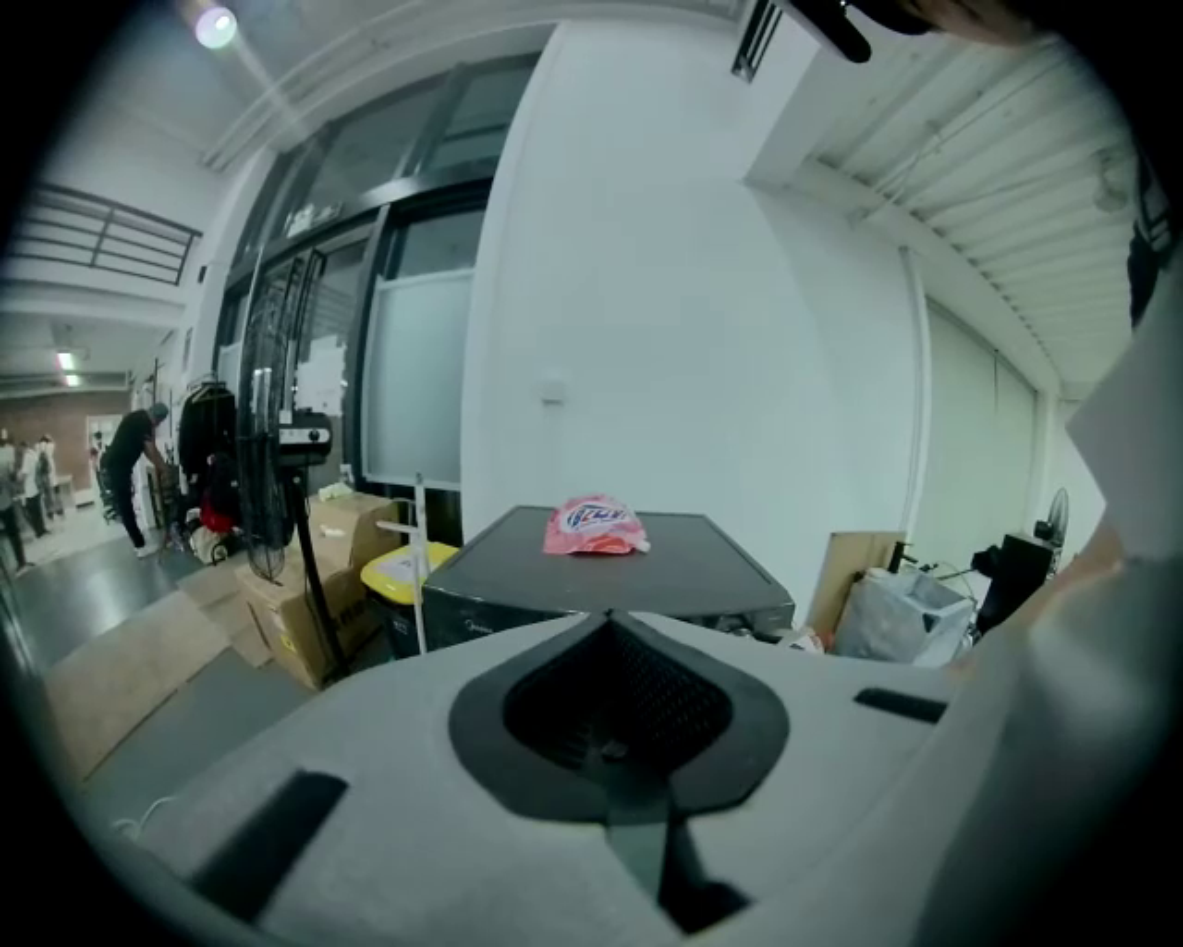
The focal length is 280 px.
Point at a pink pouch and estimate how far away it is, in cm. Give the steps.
Location: (592, 528)
Opposite edges: (548, 524), (640, 524)
Span in the image = 640 - 548 = 92 px
True span ≈ 20.8 cm
Distance = focal length · true span / span in the image = 280 · 20.8 / 92 = 63.3 cm
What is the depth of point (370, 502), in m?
1.157
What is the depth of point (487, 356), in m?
1.008
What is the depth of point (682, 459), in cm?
106.1
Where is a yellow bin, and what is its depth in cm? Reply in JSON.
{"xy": [403, 572], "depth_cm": 87.6}
